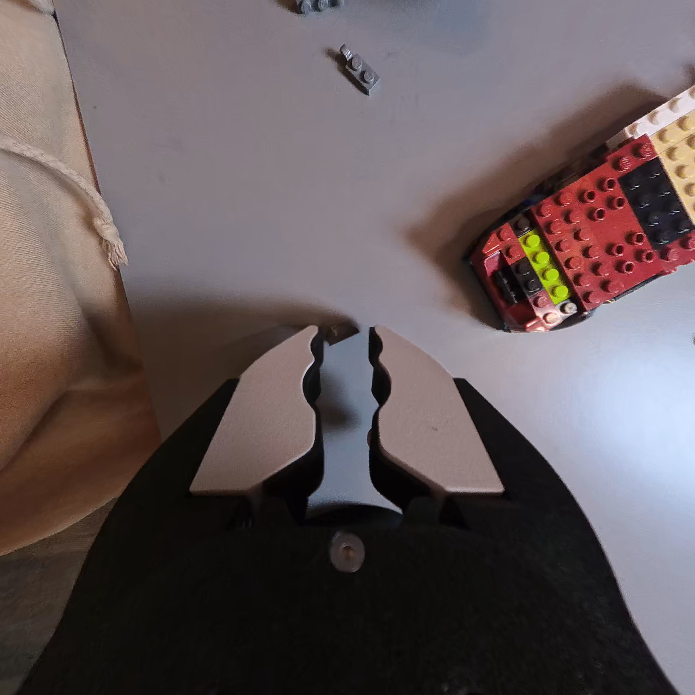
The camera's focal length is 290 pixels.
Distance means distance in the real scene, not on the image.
**Between the point at (469, 25) and the point at (269, 252), how far is it? Tell me briefly.**
About 13.9 centimeters, straight-line.

**Estimate the distance between the camera and the point at (165, 56). Answer in a sentence.**
It's about 14.6 centimeters away.

**which is nearer, the point at (95, 496) or the point at (469, 25)
Tell me briefly.**
Going with the point at (469, 25).

**How far from the camera would you say the point at (251, 335) is? Tell me briefly.**
Around 15.9 centimeters.

**The point at (124, 359) and the point at (633, 249): which of them is farther from the lens? Answer in a sentence.**
The point at (124, 359), it's more distant.

